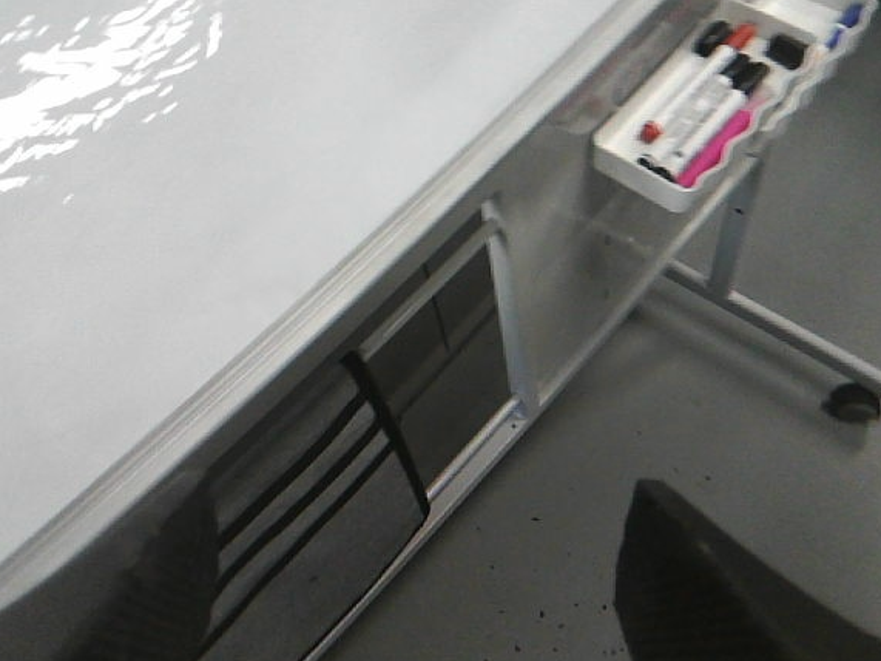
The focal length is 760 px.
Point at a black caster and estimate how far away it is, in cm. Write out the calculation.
Pixel: (853, 405)
Edge pixels: (851, 383), (851, 422)
Size in the image = 422 - 383 = 39 px
Actual size ~ 5.6 cm
Distance from the camera = focal length * actual size / size in the image = 760 * 5.6 / 39 = 109.1 cm
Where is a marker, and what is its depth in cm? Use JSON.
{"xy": [722, 54], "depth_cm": 59.8}
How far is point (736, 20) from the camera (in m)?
0.62
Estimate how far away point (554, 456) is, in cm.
115.7
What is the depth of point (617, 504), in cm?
110.3
